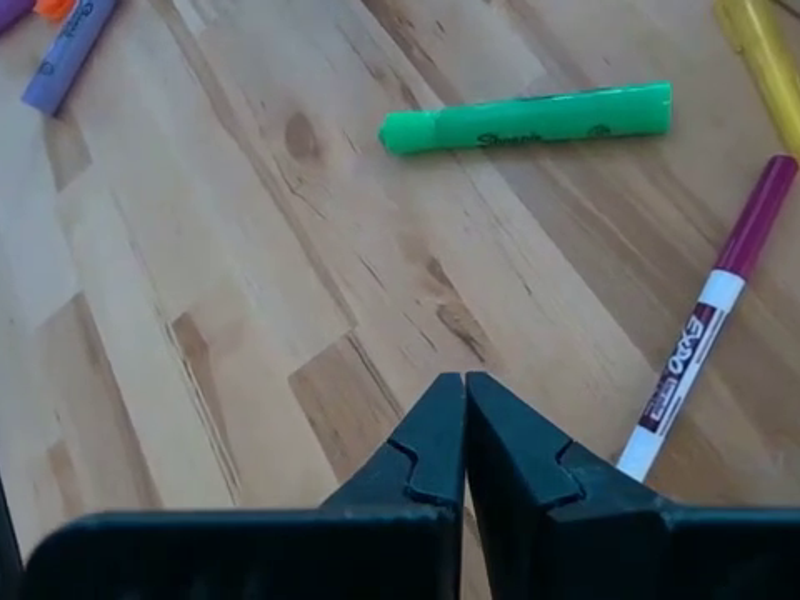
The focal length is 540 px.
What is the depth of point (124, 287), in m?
0.30
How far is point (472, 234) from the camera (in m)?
0.23
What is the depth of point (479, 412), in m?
0.09
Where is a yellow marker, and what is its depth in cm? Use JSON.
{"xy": [760, 49], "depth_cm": 20.1}
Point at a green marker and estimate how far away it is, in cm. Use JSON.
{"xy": [612, 110], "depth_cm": 21.0}
